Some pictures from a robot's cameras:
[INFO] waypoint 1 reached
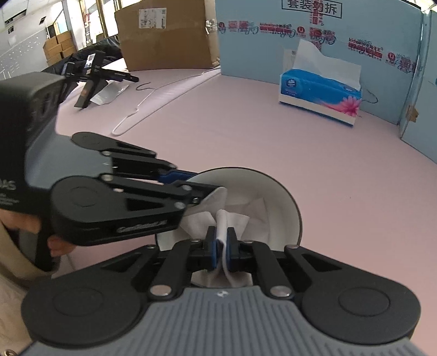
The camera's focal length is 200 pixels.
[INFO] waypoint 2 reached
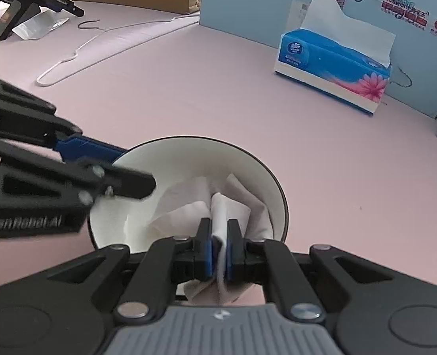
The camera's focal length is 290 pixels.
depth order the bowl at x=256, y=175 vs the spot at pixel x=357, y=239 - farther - the spot at pixel x=357, y=239
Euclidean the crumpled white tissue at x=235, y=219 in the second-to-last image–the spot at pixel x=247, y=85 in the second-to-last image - 40.5 cm
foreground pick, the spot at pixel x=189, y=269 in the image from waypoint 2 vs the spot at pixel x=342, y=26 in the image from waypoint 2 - the spot at pixel x=189, y=269 in the image from waypoint 2
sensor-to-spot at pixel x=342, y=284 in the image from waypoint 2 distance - 6.6 cm
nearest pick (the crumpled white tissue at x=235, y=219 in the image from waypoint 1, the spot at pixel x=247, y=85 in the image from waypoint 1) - the crumpled white tissue at x=235, y=219 in the image from waypoint 1
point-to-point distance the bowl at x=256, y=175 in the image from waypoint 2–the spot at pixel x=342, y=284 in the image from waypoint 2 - 9.9 cm
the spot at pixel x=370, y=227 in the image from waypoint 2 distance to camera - 22.8 cm
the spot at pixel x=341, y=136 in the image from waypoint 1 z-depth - 29.4 cm
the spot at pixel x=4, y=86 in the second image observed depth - 14.1 cm
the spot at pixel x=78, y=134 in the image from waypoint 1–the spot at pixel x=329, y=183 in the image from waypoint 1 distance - 28.5 cm
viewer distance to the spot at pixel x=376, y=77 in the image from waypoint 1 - 29.0 cm
